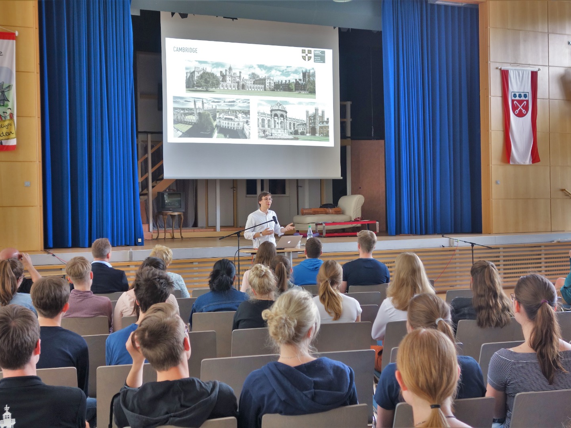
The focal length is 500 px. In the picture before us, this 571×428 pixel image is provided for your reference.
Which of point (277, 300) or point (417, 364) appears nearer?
point (417, 364)

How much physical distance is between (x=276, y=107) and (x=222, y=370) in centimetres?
714

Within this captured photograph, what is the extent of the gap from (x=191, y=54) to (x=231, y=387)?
23.3 ft

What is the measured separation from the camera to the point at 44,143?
7456 millimetres

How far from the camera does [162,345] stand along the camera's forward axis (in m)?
1.61

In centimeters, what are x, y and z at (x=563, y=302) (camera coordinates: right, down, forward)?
(251, 81, 460)

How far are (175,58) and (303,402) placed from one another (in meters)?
7.52

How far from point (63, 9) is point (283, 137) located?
3986 mm

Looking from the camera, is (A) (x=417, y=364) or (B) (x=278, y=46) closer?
(A) (x=417, y=364)

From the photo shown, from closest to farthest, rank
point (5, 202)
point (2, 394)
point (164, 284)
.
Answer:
point (2, 394)
point (164, 284)
point (5, 202)

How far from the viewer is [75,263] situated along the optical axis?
10.6ft

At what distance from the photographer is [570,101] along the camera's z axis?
978cm

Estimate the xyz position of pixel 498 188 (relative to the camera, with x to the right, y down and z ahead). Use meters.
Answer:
(3.86, -0.46, 9.22)

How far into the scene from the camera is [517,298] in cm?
222

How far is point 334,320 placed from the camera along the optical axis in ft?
10.3

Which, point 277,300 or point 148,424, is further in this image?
point 277,300

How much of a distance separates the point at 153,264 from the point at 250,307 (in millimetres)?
1123

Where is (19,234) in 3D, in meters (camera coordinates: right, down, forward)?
(-3.72, 0.28, 6.93)

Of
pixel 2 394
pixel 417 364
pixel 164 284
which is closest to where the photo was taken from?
pixel 417 364

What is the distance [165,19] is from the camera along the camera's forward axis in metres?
8.22

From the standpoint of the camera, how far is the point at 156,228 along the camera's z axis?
10111mm

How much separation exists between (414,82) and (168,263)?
6.67m

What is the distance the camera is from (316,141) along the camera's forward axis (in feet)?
30.0
